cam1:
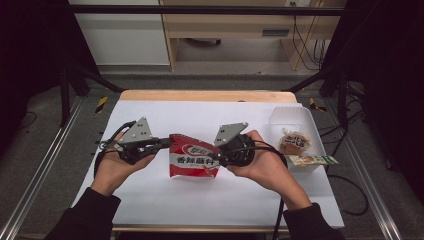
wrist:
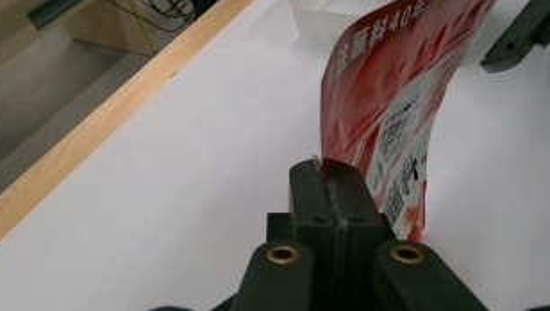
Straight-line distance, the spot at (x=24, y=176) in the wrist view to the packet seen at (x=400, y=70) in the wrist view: forty-eight centimetres.
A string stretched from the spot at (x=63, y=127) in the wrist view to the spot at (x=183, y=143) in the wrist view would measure one hundred thirty-one centimetres.
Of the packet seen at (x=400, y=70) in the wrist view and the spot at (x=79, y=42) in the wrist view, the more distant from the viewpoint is the spot at (x=79, y=42) in the wrist view.
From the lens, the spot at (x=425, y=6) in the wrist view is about eleven centimetres away.
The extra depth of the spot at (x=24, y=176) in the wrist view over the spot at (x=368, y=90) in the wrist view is thirty-five centimetres.
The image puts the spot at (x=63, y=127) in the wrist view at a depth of one hundred fifty-one centimetres.
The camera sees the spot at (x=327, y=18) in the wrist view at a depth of forty-five centimetres.
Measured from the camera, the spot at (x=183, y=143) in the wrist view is forty-two centimetres away.
